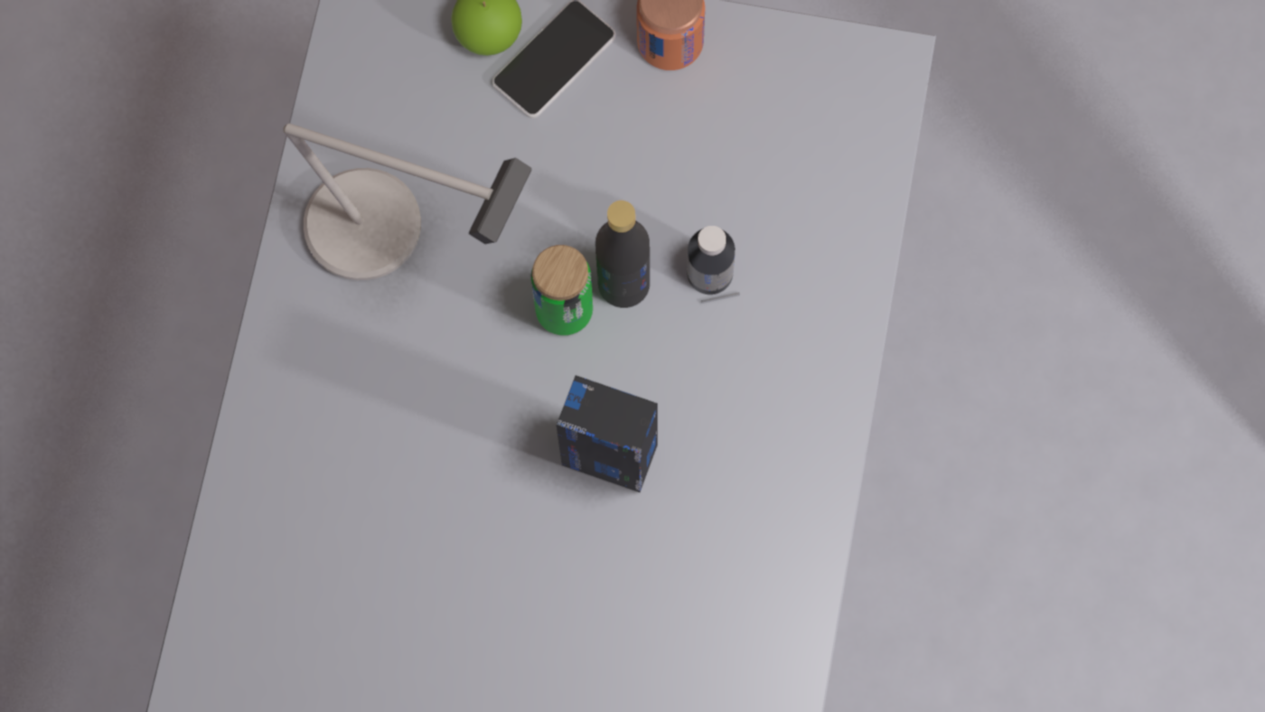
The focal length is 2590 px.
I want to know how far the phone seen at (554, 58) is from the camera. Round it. Depth: 3.0m.
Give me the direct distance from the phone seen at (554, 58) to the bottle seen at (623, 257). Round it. About 0.3m apart.
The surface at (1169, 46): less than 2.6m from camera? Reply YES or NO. NO.
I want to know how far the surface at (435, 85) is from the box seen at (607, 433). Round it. Estimated: 0.5m.
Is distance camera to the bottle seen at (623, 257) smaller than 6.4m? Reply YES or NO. YES.
